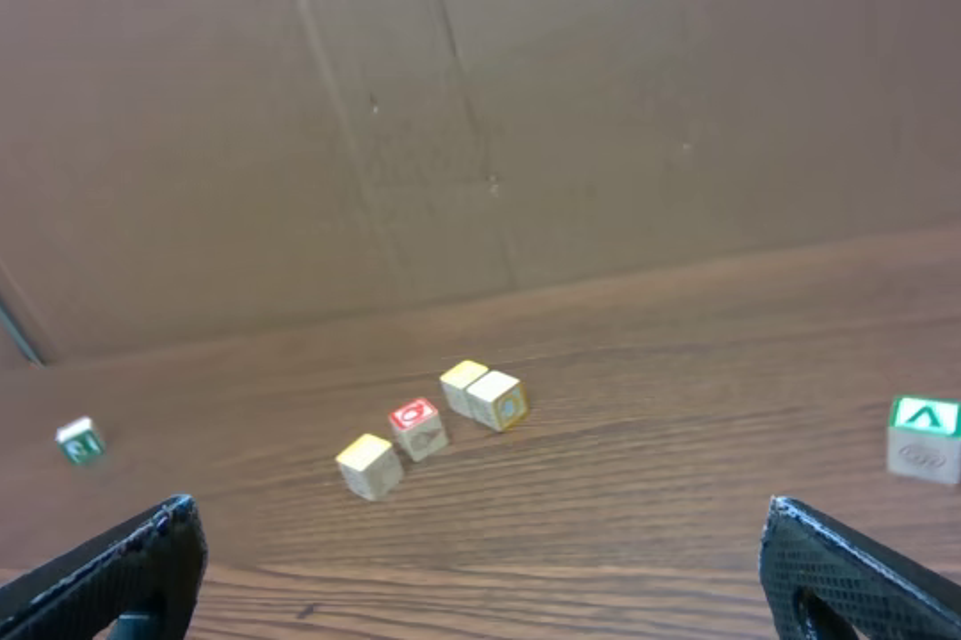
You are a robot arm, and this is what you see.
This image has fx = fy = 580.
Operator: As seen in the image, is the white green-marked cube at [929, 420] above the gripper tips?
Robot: Yes.
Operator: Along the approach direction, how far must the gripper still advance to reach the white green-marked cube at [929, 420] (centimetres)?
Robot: 16.2 centimetres in the pointing direction.
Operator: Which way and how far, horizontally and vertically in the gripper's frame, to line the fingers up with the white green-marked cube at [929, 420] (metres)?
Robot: Aligning the claw with the white green-marked cube at [929, 420] in the end effector's frame takes 0.218 metres right and 0.090 metres down.
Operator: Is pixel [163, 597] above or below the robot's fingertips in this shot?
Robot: Pixel [163, 597] appears below the robot's fingertips in the shot.
